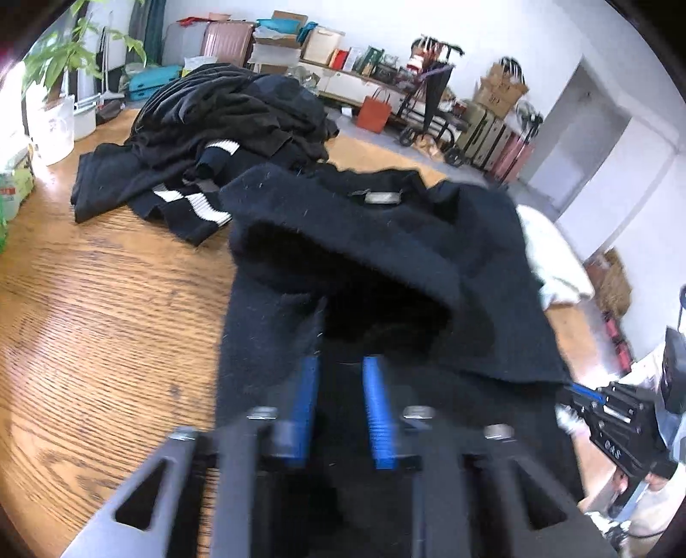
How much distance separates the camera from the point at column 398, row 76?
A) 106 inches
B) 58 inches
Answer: B) 58 inches
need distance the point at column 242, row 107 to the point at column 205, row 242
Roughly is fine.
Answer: 6 inches
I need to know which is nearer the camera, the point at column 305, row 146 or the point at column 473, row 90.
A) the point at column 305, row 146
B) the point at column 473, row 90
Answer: A) the point at column 305, row 146
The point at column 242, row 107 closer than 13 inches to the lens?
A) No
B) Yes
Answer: B) Yes
